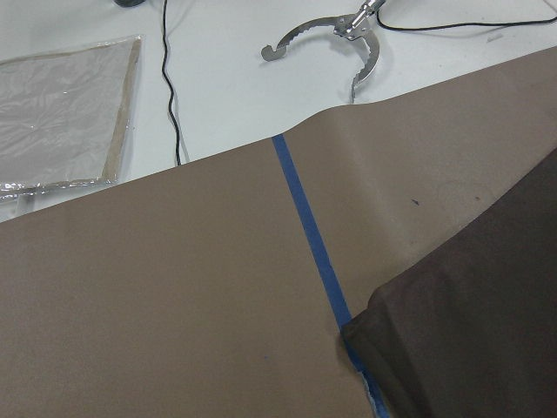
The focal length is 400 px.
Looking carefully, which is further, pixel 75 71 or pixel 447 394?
pixel 75 71

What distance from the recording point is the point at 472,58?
503 mm

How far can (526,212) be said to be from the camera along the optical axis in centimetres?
28.1

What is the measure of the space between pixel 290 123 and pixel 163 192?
0.691ft

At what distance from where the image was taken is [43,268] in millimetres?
322

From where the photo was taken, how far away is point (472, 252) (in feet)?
0.89

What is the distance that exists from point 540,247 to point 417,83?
0.29 metres

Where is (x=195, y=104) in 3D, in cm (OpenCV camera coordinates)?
(-11.1, -14.3, 53.9)

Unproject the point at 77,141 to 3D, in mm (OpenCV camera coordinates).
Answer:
(-260, -90, 521)

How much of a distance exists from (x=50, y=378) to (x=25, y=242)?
0.397ft

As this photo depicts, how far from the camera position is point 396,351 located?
24.1 cm

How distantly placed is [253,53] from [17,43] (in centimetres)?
42.5

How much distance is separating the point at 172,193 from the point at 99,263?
0.08 m

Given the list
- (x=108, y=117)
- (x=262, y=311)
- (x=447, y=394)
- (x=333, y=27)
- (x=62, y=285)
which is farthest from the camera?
(x=333, y=27)

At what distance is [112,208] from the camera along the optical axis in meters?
0.34

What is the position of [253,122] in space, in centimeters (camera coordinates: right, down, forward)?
(-3.2, -11.1, 50.6)

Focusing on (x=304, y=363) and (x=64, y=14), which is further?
(x=64, y=14)

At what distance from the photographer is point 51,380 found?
275 millimetres

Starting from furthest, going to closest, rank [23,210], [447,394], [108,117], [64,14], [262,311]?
[64,14], [108,117], [23,210], [262,311], [447,394]

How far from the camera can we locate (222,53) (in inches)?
22.99

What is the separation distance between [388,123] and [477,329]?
17.6 cm

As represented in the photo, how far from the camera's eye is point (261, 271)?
291 millimetres

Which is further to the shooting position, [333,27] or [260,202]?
[333,27]
